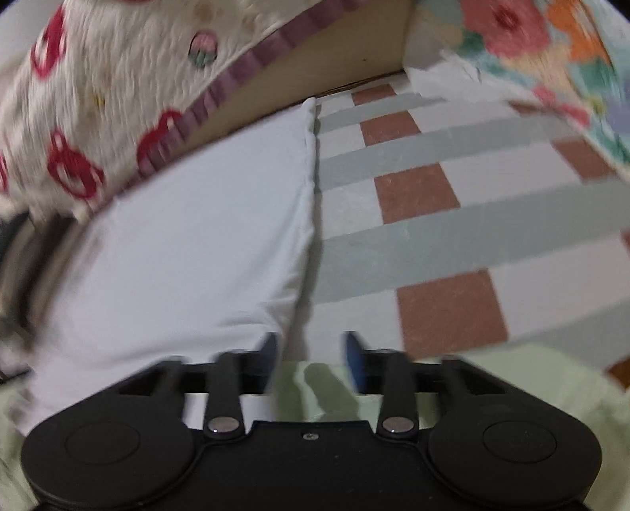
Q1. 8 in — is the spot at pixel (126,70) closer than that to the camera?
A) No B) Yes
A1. A)

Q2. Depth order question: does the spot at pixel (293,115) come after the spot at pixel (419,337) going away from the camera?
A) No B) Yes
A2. B)

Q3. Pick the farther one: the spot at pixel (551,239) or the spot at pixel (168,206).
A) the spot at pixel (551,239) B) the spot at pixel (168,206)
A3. B)

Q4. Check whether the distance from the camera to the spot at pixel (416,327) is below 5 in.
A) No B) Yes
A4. A)

